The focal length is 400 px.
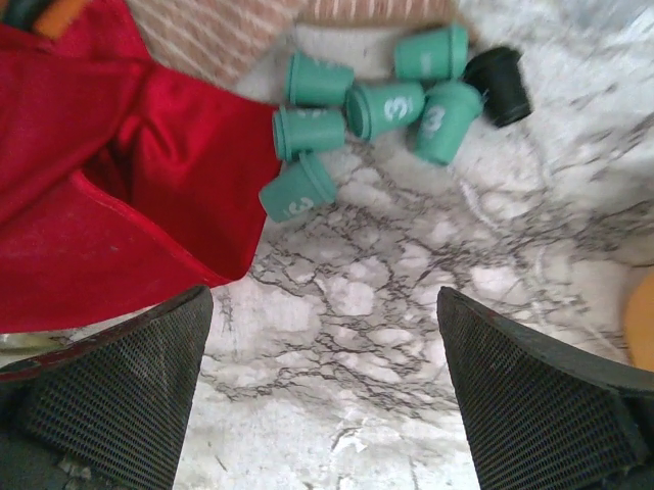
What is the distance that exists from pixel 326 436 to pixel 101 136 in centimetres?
24.1

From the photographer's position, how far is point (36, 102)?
279 millimetres

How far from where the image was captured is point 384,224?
256 mm

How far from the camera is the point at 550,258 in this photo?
24.0cm

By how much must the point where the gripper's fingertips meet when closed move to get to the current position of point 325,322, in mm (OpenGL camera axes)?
(6, -29, -100)

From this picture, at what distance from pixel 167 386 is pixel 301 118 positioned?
0.591 feet

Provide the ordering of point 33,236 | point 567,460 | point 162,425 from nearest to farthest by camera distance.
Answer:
point 567,460 → point 162,425 → point 33,236

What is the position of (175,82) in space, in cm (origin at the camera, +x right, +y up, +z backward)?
(-10.3, 11.2, -27.1)

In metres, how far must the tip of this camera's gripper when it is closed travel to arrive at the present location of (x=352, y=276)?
0.10

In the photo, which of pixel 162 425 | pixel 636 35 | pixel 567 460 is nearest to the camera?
pixel 567 460

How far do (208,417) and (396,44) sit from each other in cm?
27.8

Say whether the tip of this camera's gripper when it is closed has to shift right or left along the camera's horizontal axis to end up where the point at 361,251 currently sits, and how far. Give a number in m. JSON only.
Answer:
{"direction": "right", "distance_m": 0.028}

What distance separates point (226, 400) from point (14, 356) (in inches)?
5.08

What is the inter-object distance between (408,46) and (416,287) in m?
0.15

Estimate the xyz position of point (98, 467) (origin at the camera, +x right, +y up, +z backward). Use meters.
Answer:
(-0.046, -0.044, -0.079)

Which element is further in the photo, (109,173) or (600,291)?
(109,173)

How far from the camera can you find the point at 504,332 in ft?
0.32

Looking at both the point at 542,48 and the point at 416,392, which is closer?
the point at 416,392

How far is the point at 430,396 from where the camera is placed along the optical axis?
0.23 metres

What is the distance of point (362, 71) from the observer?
278mm

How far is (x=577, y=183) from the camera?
247 mm

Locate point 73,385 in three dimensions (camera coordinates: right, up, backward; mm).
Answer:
(-45, -25, -71)

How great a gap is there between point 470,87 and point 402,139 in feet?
0.17

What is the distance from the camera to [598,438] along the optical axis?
0.198 ft

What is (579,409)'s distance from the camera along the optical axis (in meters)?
0.07

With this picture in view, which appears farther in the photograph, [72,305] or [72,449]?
[72,305]

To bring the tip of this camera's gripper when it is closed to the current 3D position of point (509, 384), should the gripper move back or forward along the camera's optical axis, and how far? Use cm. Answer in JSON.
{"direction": "back", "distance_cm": 6.0}
